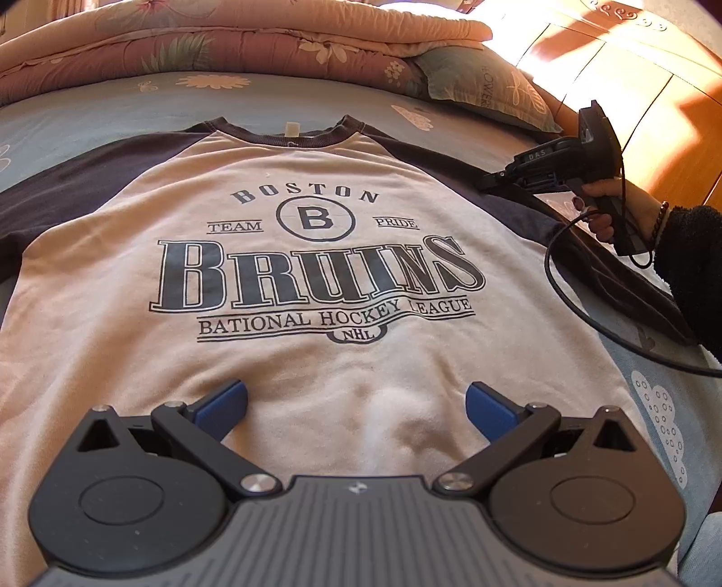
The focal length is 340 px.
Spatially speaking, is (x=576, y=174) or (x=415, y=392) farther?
(x=576, y=174)

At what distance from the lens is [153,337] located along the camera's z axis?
149 mm

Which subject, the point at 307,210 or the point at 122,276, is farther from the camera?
the point at 307,210

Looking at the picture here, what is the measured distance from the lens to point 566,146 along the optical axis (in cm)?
28.9

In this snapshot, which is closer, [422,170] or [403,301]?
[403,301]

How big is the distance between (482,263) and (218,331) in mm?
207

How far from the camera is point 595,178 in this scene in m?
0.293

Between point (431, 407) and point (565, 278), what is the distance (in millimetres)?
233

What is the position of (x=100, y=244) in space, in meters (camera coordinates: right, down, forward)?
(-0.171, -0.040, 0.173)

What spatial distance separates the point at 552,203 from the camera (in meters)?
0.466

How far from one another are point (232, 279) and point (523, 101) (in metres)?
0.904

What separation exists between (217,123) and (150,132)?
0.078 metres

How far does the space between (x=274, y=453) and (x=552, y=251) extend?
30.0cm

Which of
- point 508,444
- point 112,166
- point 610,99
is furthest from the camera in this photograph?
point 610,99

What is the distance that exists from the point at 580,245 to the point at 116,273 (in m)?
0.391

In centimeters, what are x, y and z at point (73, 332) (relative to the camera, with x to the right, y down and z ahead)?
(-14.8, 1.4, 12.9)

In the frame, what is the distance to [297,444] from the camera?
0.442 feet

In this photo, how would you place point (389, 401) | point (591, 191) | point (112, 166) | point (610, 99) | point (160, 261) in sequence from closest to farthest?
point (389, 401) < point (160, 261) < point (112, 166) < point (591, 191) < point (610, 99)

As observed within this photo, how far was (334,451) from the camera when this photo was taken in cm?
13.5

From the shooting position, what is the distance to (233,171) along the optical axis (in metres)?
0.274

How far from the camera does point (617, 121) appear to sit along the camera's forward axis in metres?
0.586

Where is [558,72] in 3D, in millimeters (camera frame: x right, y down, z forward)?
(629, -729, 721)

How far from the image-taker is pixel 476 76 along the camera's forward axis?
25.50 inches
